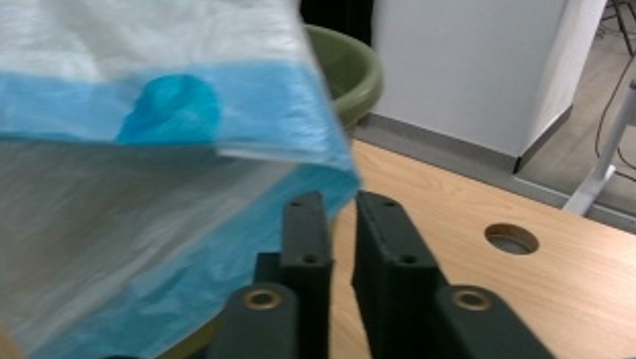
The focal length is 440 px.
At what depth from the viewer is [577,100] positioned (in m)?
2.509

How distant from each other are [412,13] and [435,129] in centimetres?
48.5

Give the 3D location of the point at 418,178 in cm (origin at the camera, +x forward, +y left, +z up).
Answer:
(52.8, -11.8, 0.0)

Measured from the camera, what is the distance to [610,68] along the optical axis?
119.98 inches

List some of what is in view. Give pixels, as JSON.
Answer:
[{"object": "bunched blue knot", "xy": [170, 107]}]

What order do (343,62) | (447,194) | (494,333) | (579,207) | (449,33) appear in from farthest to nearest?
(449,33) > (579,207) > (447,194) > (343,62) > (494,333)

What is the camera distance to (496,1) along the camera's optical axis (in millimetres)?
1632

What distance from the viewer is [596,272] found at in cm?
39.2

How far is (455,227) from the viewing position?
17.46 inches

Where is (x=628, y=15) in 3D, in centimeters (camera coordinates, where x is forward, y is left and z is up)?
(393.8, -264.4, 139.2)

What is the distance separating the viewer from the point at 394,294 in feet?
0.246

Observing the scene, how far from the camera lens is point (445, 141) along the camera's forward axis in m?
1.945

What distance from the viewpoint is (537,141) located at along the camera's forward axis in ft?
6.294

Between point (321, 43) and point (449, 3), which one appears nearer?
point (321, 43)

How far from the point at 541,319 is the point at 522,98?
5.091ft

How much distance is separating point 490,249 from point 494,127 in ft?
4.987

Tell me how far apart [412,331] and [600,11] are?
2.363 m

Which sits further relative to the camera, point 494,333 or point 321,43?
point 321,43
